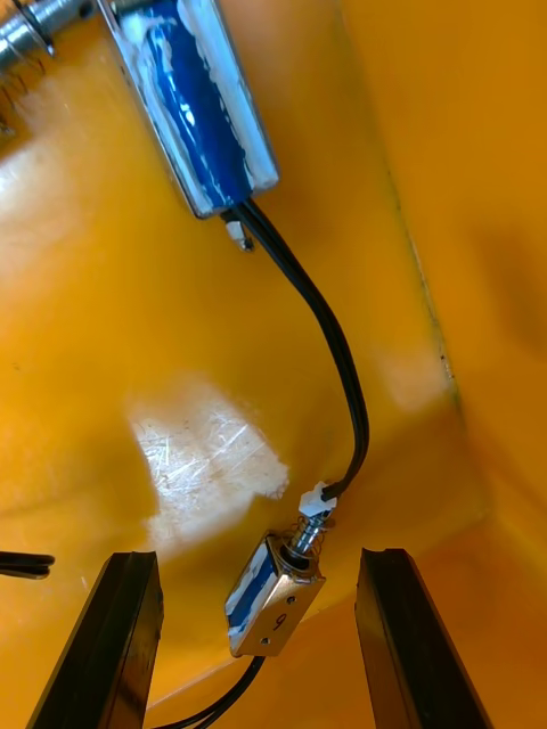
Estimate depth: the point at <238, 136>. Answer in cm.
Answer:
6.7 cm or so.
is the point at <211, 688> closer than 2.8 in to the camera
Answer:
No.
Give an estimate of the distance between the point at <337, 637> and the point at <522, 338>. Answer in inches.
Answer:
roughly 4.3 in
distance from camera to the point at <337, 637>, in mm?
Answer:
I'd say 137 mm.
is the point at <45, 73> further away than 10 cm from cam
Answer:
No.
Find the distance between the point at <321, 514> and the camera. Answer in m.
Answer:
0.110 m.
